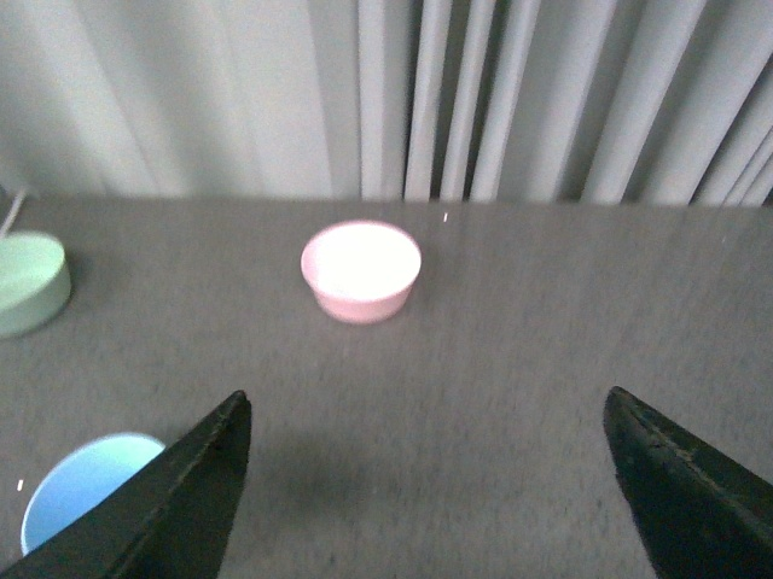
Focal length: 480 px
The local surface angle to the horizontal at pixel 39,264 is 43 degrees.
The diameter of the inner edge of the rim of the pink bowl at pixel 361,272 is 11.1 cm.
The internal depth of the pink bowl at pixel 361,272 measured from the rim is 4.2 cm.
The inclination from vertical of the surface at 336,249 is 32 degrees.
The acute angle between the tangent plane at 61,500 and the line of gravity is 16 degrees.
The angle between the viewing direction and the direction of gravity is 47 degrees.
